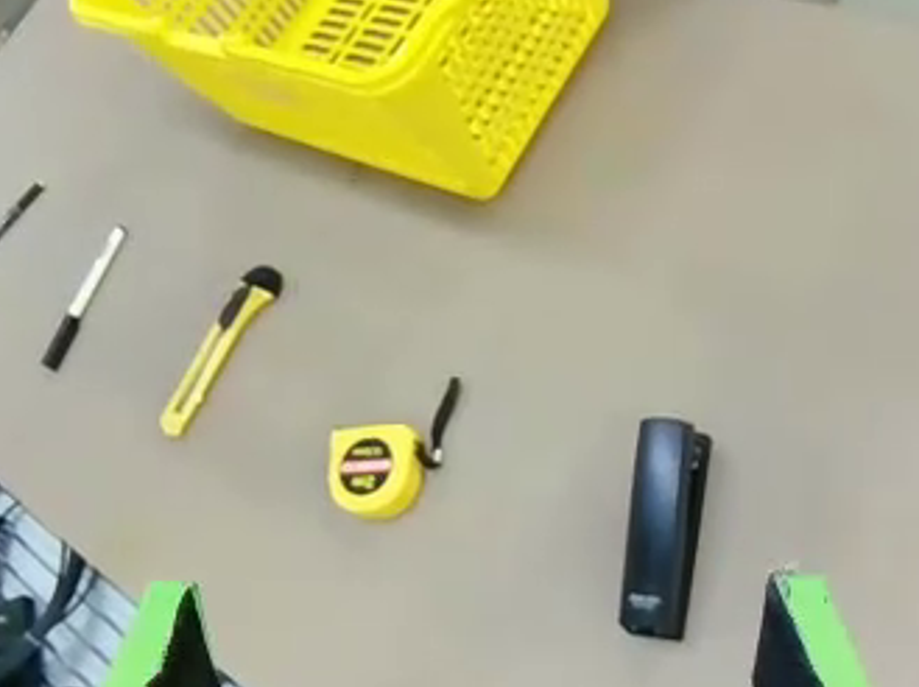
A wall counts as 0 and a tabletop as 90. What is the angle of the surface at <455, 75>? 13 deg
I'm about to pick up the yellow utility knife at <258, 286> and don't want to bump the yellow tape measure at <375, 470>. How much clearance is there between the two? 5.1 inches
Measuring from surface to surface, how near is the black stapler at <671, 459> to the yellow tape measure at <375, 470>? 5.5 inches
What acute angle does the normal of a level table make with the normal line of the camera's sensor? 34 deg
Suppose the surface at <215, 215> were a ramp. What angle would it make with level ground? 0 deg
